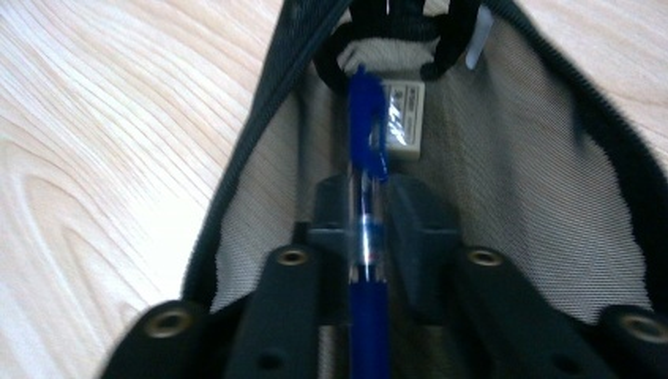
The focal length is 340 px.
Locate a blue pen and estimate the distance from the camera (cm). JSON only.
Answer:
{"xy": [365, 111], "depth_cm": 12.5}

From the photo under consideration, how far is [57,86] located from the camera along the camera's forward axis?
18.9 centimetres

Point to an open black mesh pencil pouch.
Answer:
[545, 190]

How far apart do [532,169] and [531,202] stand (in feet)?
0.048

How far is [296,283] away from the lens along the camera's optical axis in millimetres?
65

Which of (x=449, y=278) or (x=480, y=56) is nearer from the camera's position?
(x=449, y=278)

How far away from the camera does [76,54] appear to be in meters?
0.194

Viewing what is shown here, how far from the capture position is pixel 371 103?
0.127 m

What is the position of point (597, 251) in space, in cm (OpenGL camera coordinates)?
(10.2, -2.4, -13.2)

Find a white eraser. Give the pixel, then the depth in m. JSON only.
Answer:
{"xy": [405, 119], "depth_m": 0.137}

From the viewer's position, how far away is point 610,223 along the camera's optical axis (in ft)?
0.440

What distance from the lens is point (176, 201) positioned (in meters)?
0.160

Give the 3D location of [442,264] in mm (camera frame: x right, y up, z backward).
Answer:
(24, -17, -76)

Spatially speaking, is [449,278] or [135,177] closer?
[449,278]

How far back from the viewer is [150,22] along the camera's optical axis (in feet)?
0.636

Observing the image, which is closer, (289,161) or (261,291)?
(261,291)

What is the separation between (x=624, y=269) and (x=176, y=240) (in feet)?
0.598

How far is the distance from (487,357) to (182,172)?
5.90 inches

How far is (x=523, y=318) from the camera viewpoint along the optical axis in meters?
0.055
